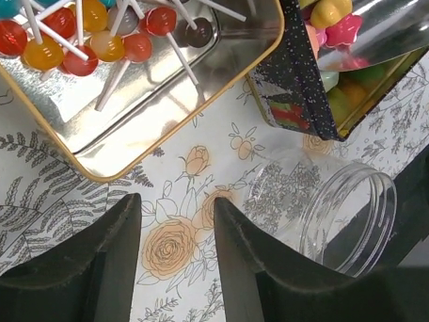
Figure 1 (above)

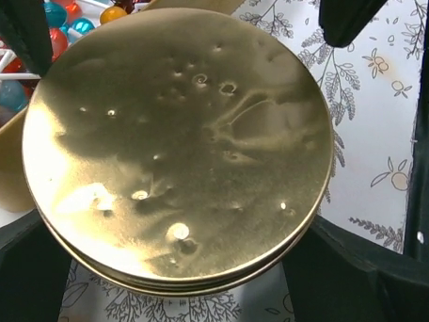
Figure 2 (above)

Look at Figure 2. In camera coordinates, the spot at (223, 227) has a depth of 3 in.
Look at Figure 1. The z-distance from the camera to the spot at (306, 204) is 12 in.
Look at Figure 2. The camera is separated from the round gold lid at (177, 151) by 4 in.
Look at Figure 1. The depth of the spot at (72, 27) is 6 in.
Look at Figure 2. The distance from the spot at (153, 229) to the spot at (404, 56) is 7 in.
